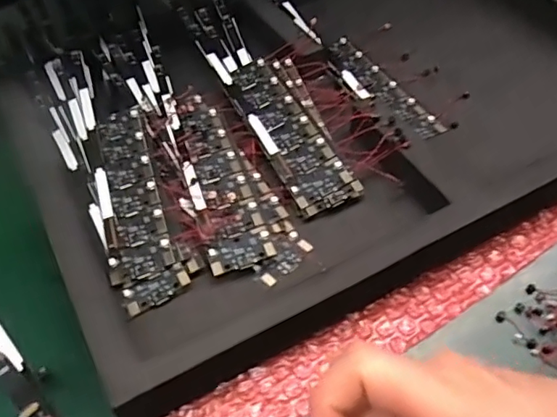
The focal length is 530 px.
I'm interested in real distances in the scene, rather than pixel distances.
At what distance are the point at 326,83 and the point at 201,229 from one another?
171 millimetres

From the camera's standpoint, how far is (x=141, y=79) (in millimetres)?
398

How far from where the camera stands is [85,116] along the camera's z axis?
0.361 meters

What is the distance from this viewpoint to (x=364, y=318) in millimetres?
298

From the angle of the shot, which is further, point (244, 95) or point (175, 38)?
point (175, 38)

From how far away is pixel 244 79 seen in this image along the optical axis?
0.386 meters

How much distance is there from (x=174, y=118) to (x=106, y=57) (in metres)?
0.094

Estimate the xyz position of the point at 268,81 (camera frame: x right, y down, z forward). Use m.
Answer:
(-0.007, -0.091, 0.381)

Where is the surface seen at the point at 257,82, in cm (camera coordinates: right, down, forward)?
(-1.5, -9.1, 38.3)

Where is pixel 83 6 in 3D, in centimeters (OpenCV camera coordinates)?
(-15.9, -16.6, 43.5)

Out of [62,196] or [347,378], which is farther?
[62,196]

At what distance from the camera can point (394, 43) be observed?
44.0 centimetres

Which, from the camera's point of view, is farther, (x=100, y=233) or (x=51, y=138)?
(x=51, y=138)

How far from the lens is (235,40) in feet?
1.361

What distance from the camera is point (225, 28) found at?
0.420 m

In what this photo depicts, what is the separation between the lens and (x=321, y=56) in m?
0.404

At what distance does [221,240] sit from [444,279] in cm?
13.2

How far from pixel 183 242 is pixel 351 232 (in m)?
0.100

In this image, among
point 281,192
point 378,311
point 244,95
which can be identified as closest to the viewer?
point 378,311

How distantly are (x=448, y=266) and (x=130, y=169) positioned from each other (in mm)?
204

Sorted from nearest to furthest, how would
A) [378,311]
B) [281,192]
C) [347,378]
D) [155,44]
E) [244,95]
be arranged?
[347,378] < [378,311] < [281,192] < [244,95] < [155,44]

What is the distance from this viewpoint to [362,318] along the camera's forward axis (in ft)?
0.977

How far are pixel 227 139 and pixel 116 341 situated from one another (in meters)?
0.154
